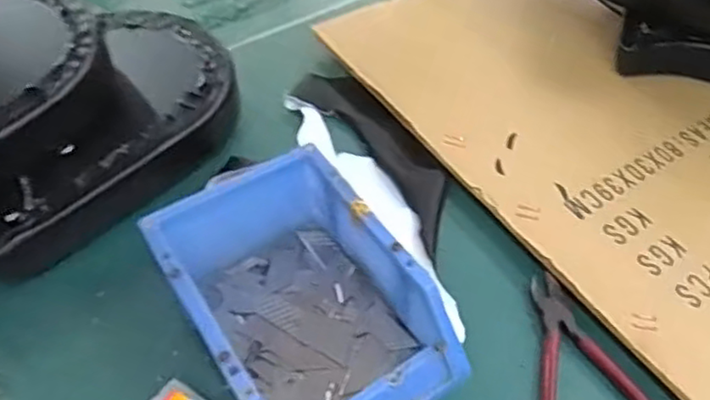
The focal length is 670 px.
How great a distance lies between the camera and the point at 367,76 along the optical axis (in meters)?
0.588

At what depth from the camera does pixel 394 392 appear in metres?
0.388

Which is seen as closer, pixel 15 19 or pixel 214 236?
pixel 214 236

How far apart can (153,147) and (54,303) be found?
121 mm

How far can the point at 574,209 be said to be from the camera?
0.484 m

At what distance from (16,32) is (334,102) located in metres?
0.228

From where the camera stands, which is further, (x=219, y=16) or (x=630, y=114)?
(x=219, y=16)

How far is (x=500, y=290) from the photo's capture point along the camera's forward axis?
46.1 cm

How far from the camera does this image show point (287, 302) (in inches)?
18.59

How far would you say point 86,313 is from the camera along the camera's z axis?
49.3 centimetres

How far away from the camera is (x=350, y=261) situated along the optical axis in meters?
0.487

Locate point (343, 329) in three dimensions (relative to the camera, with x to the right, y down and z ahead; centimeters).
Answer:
(-0.5, 8.5, 45.0)

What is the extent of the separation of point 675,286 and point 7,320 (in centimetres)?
44.8

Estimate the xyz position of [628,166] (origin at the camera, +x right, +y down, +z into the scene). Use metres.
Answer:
(0.223, -0.027, 0.511)

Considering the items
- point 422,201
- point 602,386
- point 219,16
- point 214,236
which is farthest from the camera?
point 219,16

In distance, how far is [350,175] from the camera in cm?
53.7

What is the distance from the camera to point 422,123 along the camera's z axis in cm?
55.6

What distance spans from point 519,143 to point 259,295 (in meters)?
0.232

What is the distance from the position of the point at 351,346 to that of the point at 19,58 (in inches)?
11.96

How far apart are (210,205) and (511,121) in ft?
0.831

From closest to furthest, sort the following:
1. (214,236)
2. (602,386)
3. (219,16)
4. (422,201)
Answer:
(602,386)
(214,236)
(422,201)
(219,16)

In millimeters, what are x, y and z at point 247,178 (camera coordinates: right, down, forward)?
(-65, -14, 452)

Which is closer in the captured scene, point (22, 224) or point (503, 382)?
point (503, 382)
